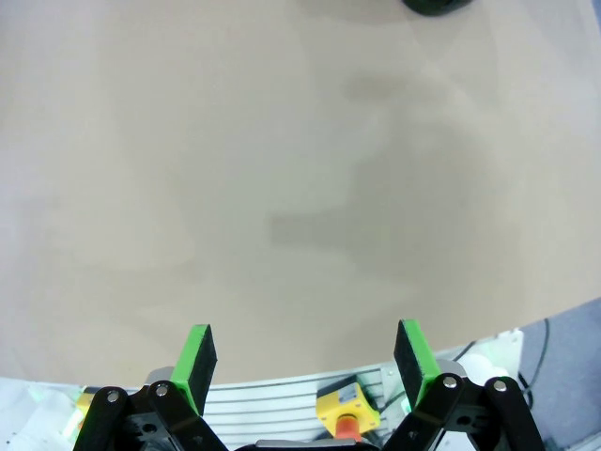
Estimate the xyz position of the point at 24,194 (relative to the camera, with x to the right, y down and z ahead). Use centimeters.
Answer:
(-31.4, -4.4, 29.4)

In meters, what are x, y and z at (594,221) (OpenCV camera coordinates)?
(0.316, -0.013, 0.268)

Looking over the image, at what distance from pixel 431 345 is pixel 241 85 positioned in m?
0.302

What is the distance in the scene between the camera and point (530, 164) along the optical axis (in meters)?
0.258

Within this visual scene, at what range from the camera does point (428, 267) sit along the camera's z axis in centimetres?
29.3

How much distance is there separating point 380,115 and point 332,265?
134 mm

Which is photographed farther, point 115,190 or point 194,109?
point 115,190

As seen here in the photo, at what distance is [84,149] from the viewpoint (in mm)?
277

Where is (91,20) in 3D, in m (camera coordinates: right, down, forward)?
(-0.202, -0.205, 0.237)

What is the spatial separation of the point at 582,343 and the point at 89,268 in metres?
2.039

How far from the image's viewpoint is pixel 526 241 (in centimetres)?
28.0

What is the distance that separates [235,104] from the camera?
260 millimetres

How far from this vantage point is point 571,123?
24.1 cm

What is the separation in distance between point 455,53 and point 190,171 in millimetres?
248

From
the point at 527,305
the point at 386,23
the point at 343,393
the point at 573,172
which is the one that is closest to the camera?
the point at 386,23

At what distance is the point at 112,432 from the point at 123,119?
0.274 m

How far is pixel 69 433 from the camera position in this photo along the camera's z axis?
0.505 meters

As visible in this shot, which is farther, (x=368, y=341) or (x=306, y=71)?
(x=368, y=341)

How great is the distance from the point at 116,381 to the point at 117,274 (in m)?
0.164

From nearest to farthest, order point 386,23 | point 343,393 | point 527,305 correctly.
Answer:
point 386,23 < point 527,305 < point 343,393

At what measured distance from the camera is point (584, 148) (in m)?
0.247

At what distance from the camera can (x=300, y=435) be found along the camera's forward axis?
0.551m

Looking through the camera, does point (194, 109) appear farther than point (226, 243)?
No
